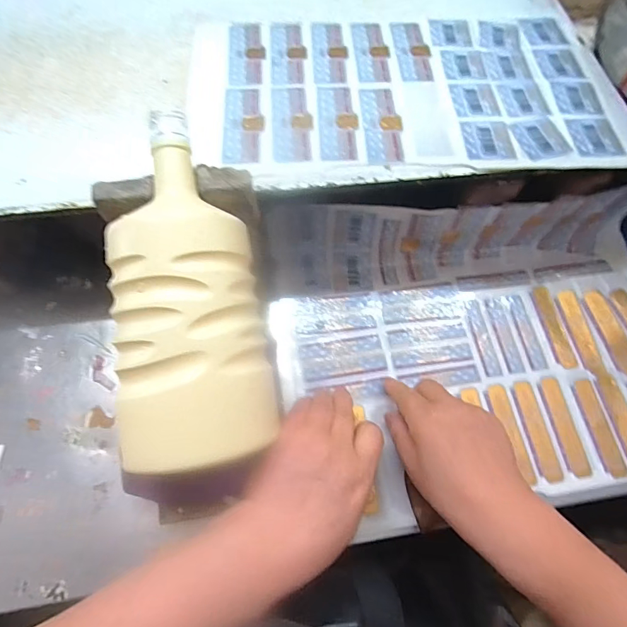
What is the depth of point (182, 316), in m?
0.267
